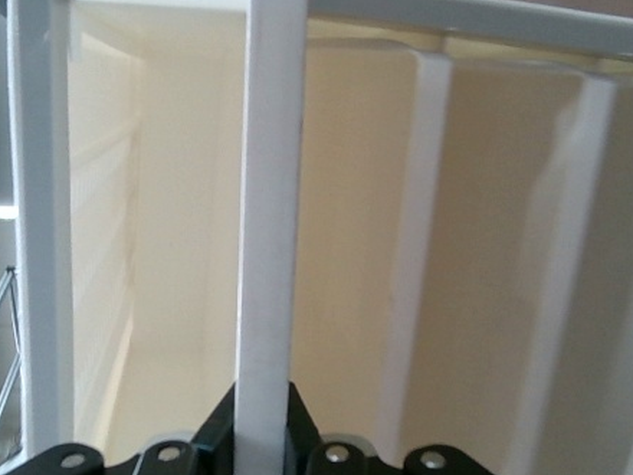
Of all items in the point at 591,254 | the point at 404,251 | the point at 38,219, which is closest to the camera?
the point at 38,219

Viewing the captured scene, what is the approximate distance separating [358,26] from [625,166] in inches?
5.17

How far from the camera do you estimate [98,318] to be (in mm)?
257

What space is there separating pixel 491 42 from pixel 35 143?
155 mm

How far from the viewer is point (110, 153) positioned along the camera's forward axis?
0.872 feet

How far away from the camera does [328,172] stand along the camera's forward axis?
0.207 m

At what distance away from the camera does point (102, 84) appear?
23.7cm

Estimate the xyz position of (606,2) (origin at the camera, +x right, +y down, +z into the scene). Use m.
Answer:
(0.174, -0.141, 0.333)

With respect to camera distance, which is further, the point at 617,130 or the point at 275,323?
the point at 617,130

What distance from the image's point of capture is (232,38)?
10.96 inches

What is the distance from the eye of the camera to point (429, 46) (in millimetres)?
197

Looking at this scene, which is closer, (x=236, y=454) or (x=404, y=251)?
(x=236, y=454)

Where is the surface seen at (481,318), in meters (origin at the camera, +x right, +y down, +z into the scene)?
(0.068, 0.034, 0.234)

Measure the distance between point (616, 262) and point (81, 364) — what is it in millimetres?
229

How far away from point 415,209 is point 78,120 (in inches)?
4.93

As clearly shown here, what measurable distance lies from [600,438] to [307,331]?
0.161 m

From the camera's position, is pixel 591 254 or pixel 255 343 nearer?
pixel 255 343

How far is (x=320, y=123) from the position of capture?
20.3cm

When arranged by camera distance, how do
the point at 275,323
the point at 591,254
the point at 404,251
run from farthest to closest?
the point at 591,254, the point at 404,251, the point at 275,323

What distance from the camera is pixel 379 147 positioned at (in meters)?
0.204

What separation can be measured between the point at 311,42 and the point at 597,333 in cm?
18.1

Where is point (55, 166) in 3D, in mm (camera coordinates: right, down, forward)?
(-84, -23, 175)

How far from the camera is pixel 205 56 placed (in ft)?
1.208
